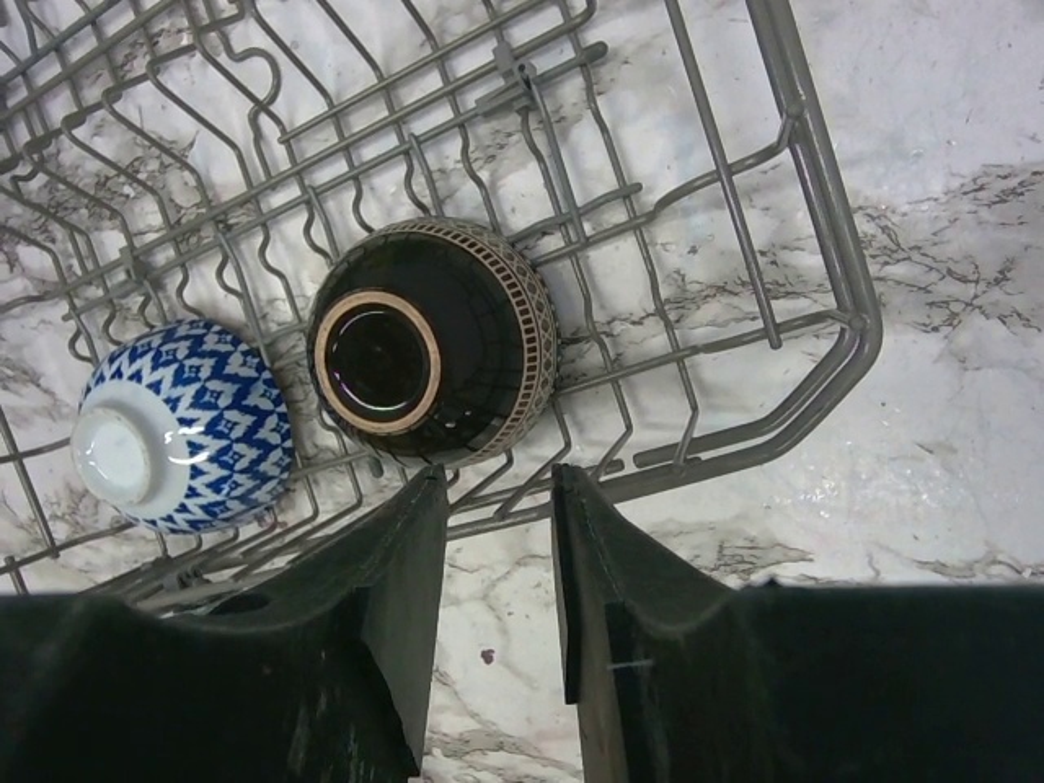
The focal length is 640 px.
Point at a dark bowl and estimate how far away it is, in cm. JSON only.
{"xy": [433, 333], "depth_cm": 23.0}
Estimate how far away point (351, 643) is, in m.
0.068
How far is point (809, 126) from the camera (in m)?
0.244
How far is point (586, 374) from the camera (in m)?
0.291
